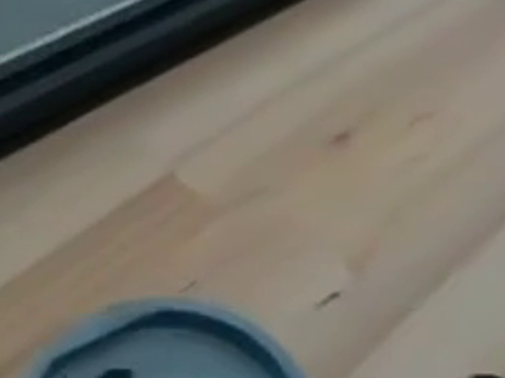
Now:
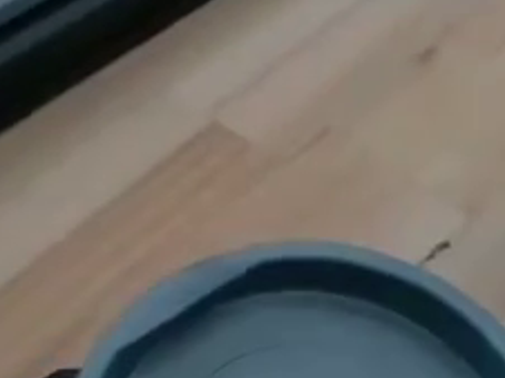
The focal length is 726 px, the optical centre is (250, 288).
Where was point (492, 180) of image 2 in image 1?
[377, 248]
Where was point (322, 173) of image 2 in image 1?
[251, 227]
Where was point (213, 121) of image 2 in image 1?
[170, 173]
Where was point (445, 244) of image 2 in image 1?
[336, 295]
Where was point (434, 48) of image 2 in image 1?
[349, 132]
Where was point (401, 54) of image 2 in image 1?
[323, 134]
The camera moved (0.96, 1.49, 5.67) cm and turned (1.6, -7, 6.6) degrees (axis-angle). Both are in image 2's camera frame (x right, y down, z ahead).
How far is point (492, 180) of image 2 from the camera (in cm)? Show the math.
In image 1: (377, 248)
Lens distortion: small
With the camera's turn undone = (377, 248) rotated by (-1.6, 7, -6.6) degrees = (466, 247)
Disparity in y = 247 - 180 = 67 px
Pixels from centre = 247 - 288 = -41 px
Depth = (focal length · move down - pixels from centre · move ahead) / disparity = (726 · 1.49 - (-41) · 5.67) / 67 = (1081.74 - (-232.47)) / 67 = 1314.21 / 67 = 19.6 cm
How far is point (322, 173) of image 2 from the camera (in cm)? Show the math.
In image 1: (251, 227)
Lens distortion: small
With the camera's turn undone = (251, 227) rotated by (-1.6, 7, -6.6) degrees = (334, 242)
Disparity in y = 242 - 173 = 69 px
Pixels from centre = 242 - 288 = -46 px
Depth = (focal length · move down - pixels from centre · move ahead) / disparity = (726 · 1.49 - (-46) · 5.67) / 69 = (1081.74 - (-260.82)) / 69 = 1342.56 / 69 = 19.5 cm
